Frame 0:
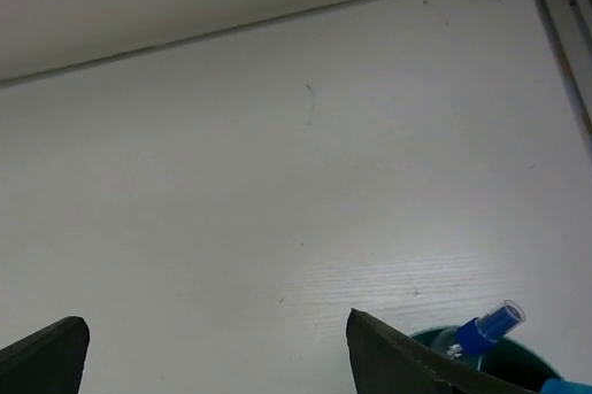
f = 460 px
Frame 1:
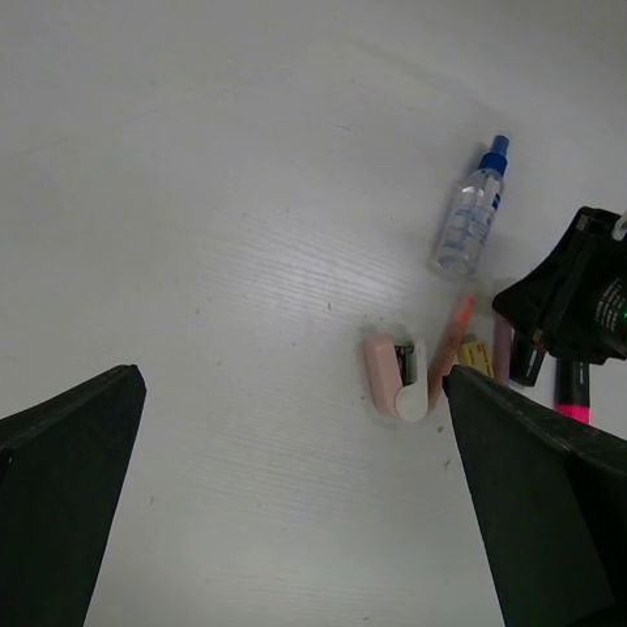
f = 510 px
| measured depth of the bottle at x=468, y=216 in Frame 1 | 40.7 cm |
